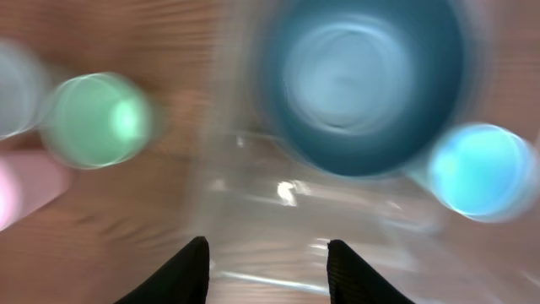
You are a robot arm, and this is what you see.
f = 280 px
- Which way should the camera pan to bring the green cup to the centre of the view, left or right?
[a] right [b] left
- [b]
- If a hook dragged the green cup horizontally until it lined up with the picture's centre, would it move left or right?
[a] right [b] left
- [a]
